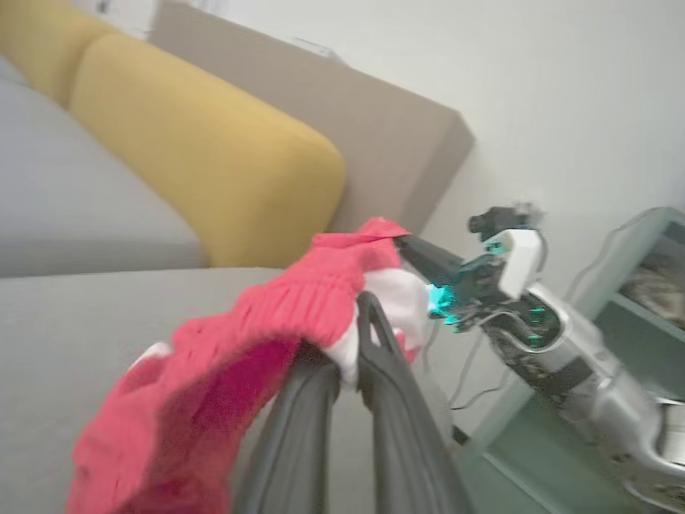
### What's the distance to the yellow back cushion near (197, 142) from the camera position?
~0.942 m

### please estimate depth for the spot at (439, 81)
~1.207 m

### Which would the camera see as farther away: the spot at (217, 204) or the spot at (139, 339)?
the spot at (217, 204)

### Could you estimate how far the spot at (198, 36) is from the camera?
~1.467 m

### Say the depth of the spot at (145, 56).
~1.141 m

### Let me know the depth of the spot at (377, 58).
~1.329 m

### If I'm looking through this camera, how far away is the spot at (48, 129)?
~0.883 m

